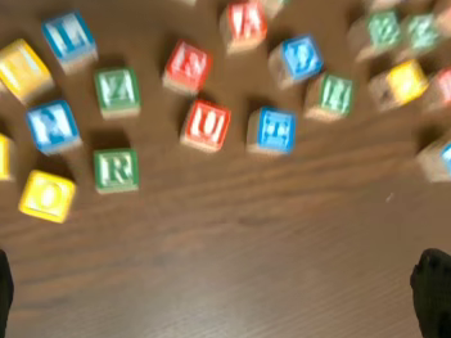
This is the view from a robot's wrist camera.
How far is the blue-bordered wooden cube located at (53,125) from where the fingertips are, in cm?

about 23.7 centimetres

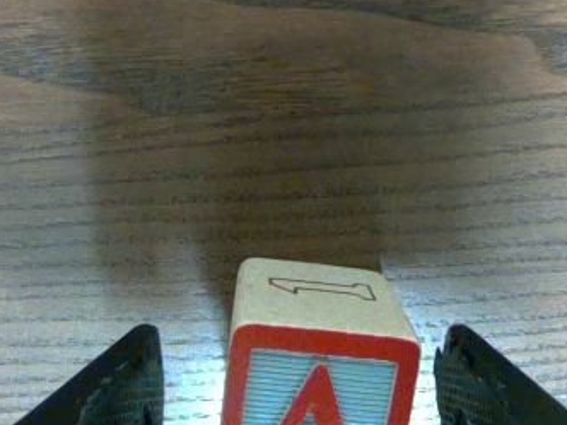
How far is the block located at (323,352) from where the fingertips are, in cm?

about 1.3 centimetres

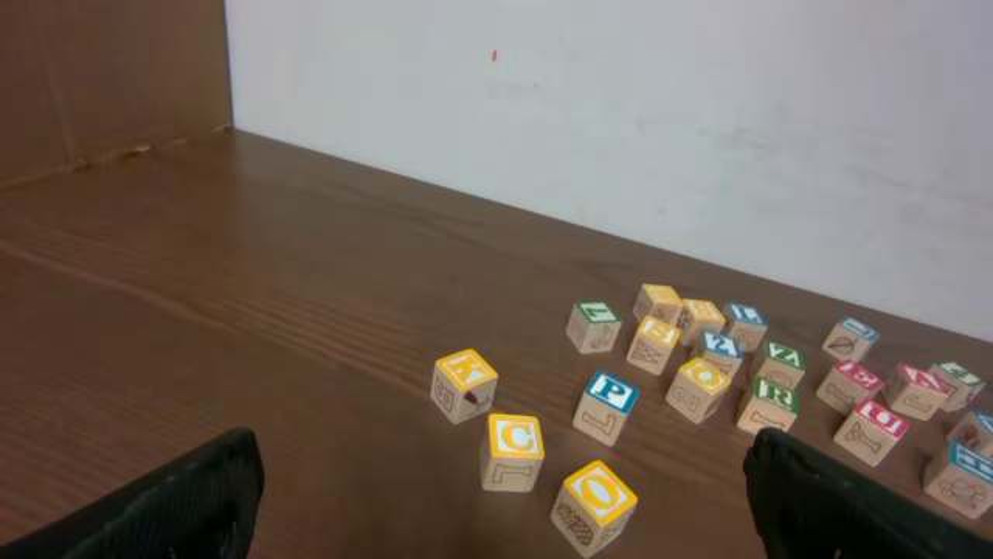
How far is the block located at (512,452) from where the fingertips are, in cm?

about 18.4 centimetres

